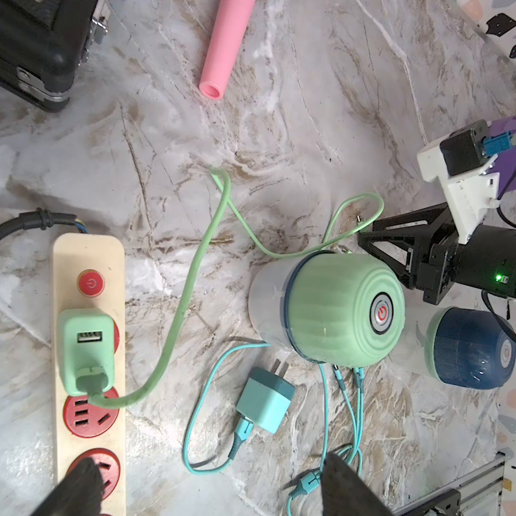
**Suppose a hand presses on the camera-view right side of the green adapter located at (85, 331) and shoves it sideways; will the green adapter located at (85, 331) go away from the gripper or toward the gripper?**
Away from the gripper

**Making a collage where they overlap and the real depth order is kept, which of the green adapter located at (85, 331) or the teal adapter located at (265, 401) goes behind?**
The teal adapter

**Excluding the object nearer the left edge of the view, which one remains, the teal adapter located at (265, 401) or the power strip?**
The teal adapter

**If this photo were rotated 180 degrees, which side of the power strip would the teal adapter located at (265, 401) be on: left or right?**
Left

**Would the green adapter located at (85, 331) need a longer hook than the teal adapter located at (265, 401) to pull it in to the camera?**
No

